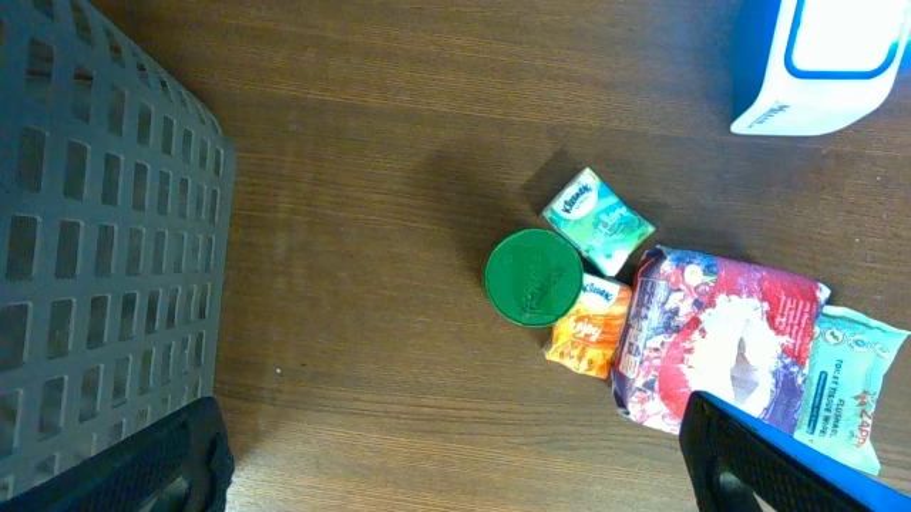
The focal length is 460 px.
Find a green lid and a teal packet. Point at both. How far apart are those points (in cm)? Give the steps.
Green lid: pixel (533, 272), depth ≈ 31.0 cm
Teal packet: pixel (587, 214), depth ≈ 36.0 cm
Gap across the image ≈ 6.7 cm
Depth gap = 36.0 - 31.0 = 5.0 cm
Total distance = sqrt(gap across the image^2 + depth gap^2) = sqrt(6.7^2 + 5.0^2) = 8.4 cm
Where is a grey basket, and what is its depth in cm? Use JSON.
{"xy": [118, 154], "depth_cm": 24.7}
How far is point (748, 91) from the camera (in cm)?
35.8
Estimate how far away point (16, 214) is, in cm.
18.9
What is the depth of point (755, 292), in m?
0.33
